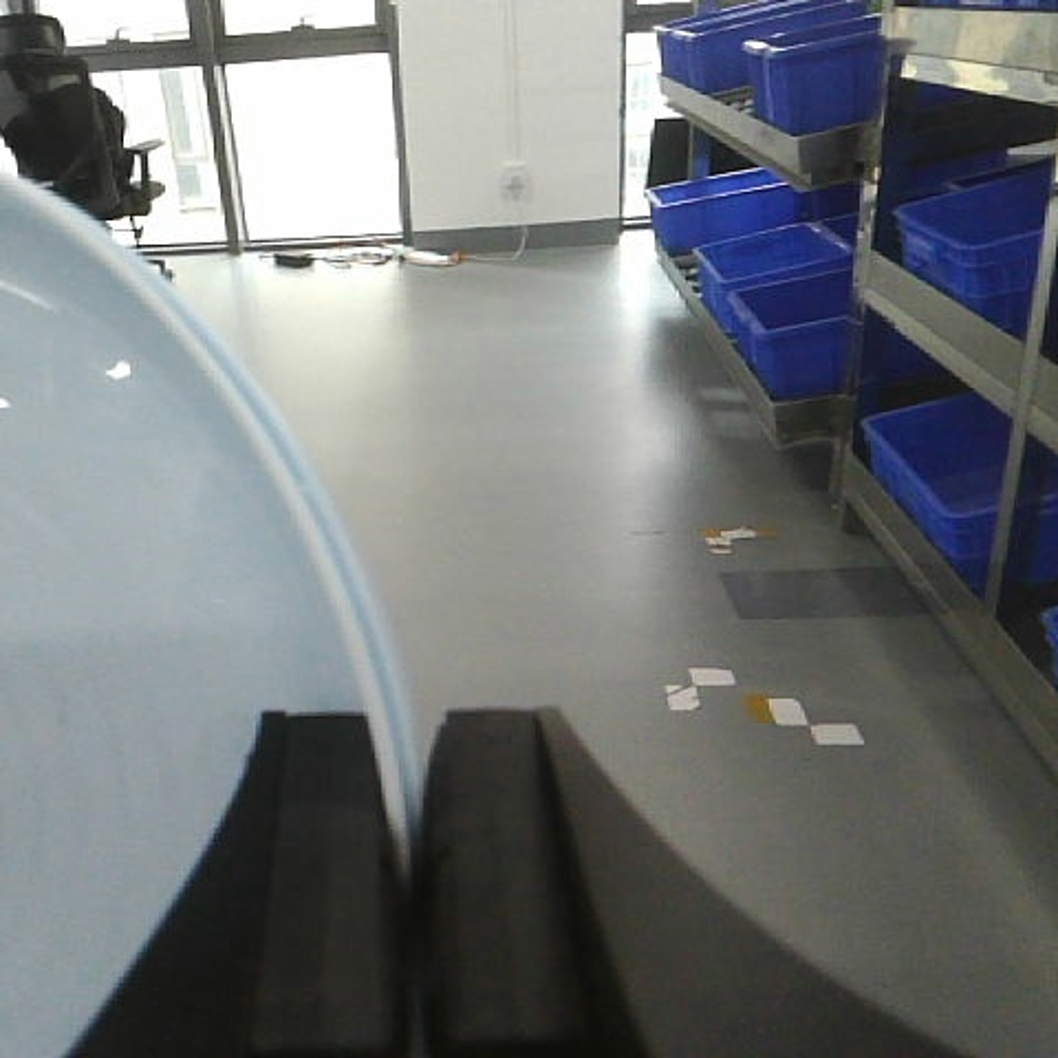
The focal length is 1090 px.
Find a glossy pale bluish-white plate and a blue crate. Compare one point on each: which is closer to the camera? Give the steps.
Glossy pale bluish-white plate: pixel (25, 560), depth: about 14.8 cm
Blue crate: pixel (750, 252), depth: about 303.5 cm
Depths: 14.8 < 303.5
Answer: glossy pale bluish-white plate
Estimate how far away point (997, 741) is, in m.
1.65
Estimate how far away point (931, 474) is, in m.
2.08
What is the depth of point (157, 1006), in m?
0.07
